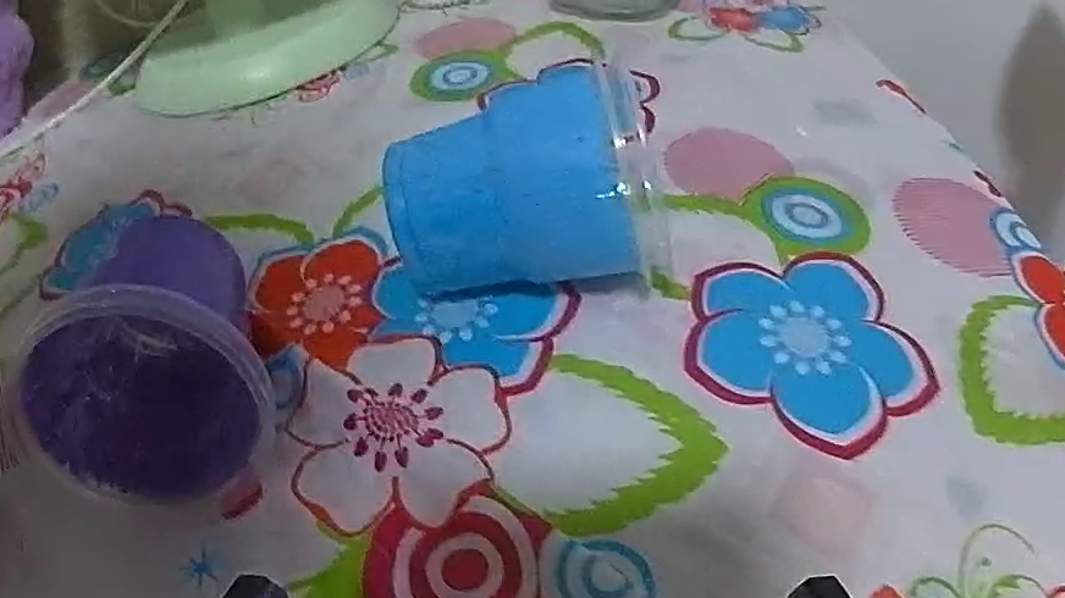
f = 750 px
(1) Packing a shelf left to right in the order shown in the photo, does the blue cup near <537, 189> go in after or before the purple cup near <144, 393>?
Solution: after
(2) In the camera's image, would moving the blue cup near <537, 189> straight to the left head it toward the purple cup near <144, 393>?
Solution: yes
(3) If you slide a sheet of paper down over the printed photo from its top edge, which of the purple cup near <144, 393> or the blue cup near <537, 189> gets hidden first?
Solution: the blue cup
